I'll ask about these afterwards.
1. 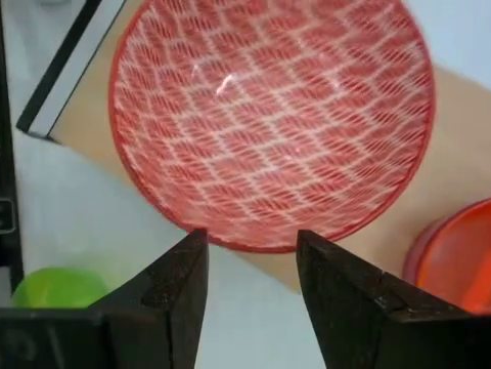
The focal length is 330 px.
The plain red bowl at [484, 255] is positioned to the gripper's right.
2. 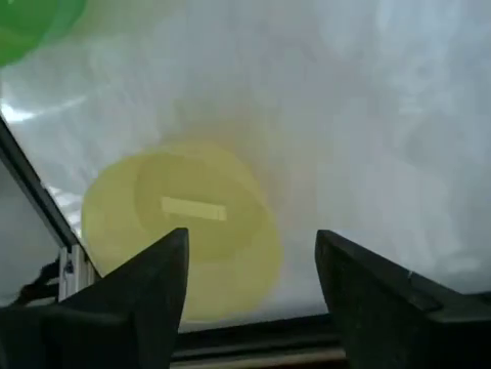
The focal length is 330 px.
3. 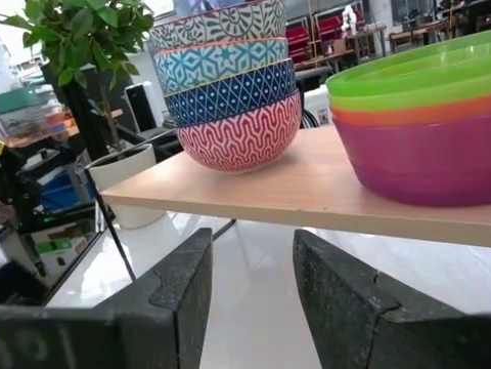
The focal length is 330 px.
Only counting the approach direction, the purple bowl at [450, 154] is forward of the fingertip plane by 57 millimeters.
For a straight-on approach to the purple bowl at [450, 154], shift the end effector 99 millimeters right and 15 millimeters up.
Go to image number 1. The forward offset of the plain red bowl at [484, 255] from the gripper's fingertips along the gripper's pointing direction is 93 millimeters.
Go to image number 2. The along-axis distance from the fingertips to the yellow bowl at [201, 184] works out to 123 millimeters.
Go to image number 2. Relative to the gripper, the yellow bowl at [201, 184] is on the left.
